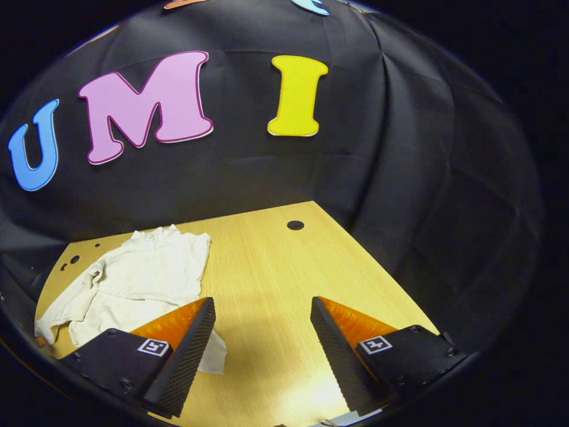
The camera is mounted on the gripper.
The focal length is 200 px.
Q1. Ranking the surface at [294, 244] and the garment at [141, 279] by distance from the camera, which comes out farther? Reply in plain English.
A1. The surface at [294, 244].

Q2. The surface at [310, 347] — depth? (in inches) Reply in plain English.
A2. It's 9.9 inches away.

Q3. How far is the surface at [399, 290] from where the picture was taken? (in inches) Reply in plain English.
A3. I'd estimate 13.7 inches.

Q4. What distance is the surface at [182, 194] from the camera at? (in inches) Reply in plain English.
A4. The camera is 20.7 inches from the surface at [182, 194].

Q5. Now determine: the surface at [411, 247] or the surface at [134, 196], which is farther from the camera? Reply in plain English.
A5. The surface at [411, 247] lies farther out.

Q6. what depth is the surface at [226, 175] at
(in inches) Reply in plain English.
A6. Around 21.5 inches.

